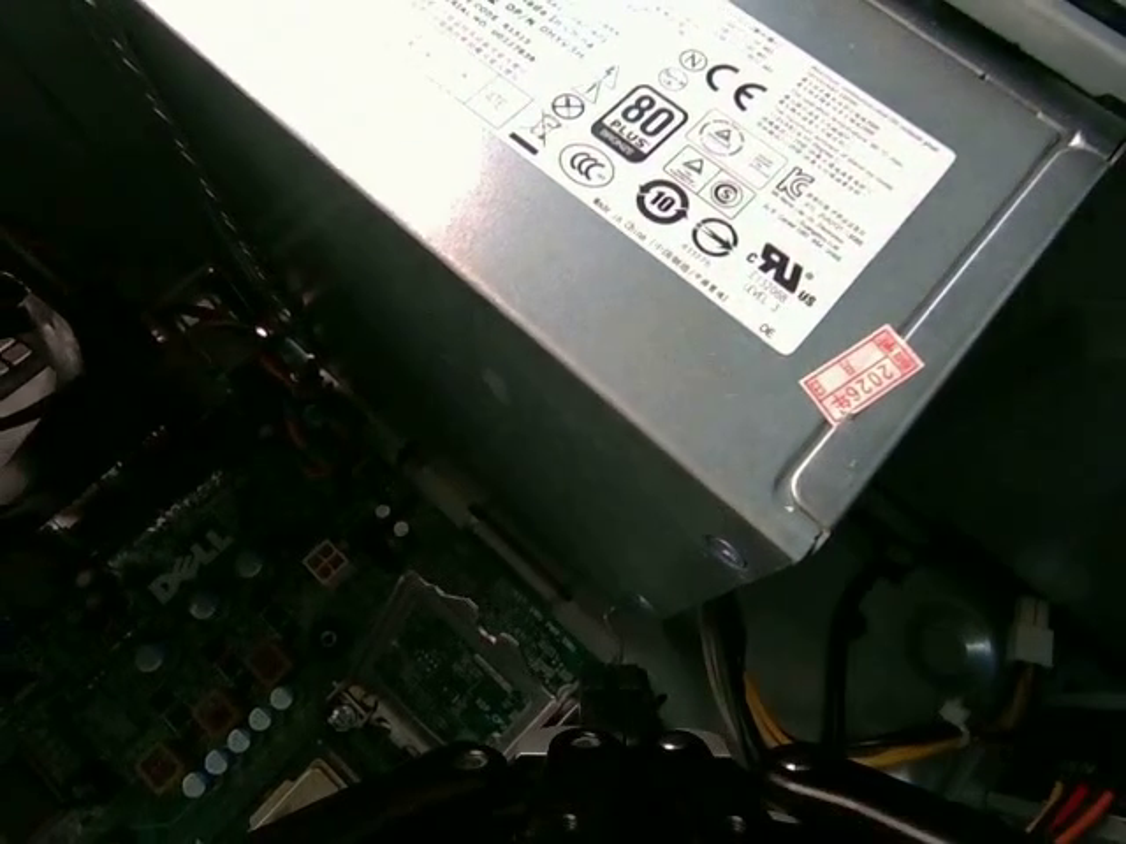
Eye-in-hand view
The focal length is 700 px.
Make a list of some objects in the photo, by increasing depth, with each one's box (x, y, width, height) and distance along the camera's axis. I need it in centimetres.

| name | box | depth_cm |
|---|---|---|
| silver metal power supply | [135, 0, 989, 614] | 8.6 |
| black cable bundle | [700, 594, 69, 169] | 19.5 |
| green computer motherboard | [0, 438, 593, 406] | 20.2 |
| white plastic connector | [1006, 596, 48, 72] | 21.1 |

